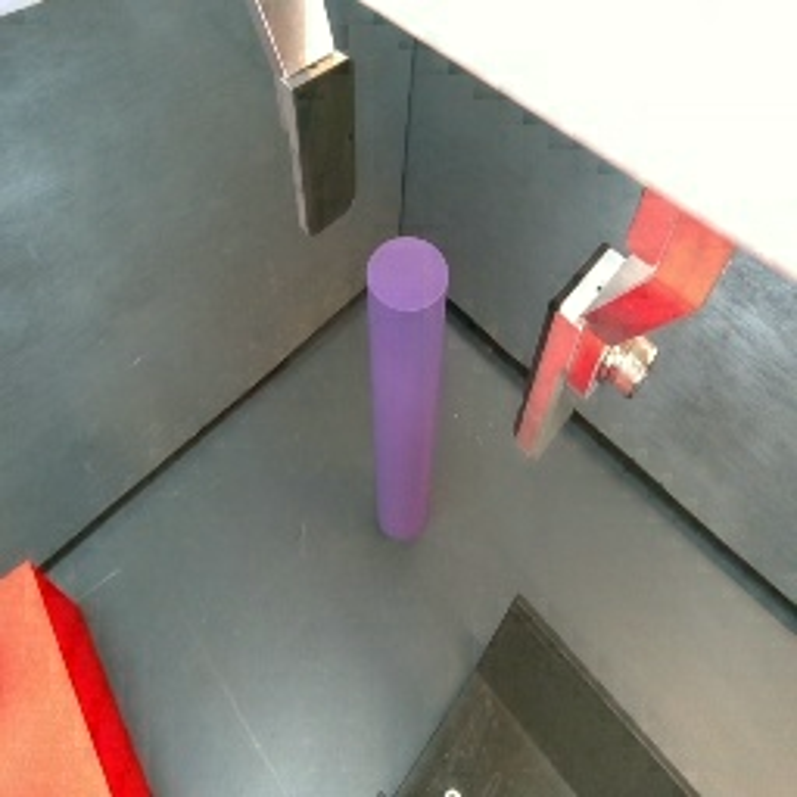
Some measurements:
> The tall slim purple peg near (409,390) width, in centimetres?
About 3.1 centimetres.
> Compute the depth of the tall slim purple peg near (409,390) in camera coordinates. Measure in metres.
It's about 0.211 metres away.
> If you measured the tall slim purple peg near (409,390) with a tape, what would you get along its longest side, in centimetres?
Maybe 14.9 centimetres.
